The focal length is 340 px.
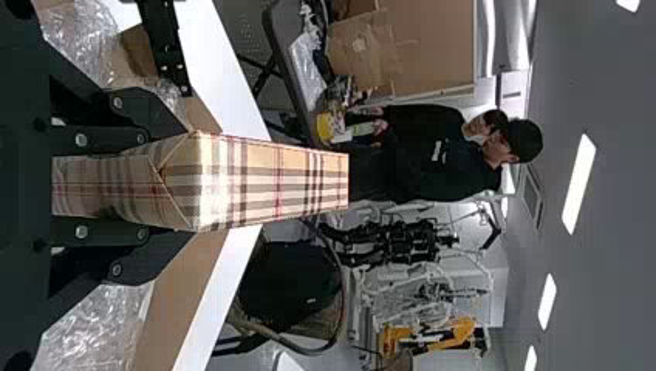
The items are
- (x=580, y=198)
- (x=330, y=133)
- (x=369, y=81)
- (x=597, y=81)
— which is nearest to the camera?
(x=330, y=133)

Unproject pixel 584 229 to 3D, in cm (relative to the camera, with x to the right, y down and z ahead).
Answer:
(267.7, 48.8, 355.5)

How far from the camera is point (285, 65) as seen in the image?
1.177 metres

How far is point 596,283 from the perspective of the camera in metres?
3.468

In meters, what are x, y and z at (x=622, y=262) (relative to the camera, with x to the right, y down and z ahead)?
(2.582, 0.698, 2.973)

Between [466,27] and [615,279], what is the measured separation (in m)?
2.738

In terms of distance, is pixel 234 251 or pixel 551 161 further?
pixel 551 161

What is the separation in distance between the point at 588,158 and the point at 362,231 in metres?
2.288

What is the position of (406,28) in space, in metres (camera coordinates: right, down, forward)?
(0.695, -1.487, 3.195)

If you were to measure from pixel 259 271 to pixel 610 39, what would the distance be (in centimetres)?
326.2

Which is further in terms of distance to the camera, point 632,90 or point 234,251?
point 632,90

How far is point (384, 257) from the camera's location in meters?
3.264

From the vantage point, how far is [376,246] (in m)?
3.288

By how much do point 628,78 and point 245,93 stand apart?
10.264ft

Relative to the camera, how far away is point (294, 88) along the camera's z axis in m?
1.234

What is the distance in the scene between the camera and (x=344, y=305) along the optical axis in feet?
4.914

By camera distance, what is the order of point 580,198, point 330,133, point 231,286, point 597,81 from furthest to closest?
point 580,198 > point 597,81 > point 330,133 > point 231,286

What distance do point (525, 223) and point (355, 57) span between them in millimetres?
4912

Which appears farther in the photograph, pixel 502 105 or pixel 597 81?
pixel 502 105

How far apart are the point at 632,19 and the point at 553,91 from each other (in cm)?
131.4

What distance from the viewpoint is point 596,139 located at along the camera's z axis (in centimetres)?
307.4

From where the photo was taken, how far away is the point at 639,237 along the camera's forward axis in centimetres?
270.8

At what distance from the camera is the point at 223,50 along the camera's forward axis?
65.7 centimetres
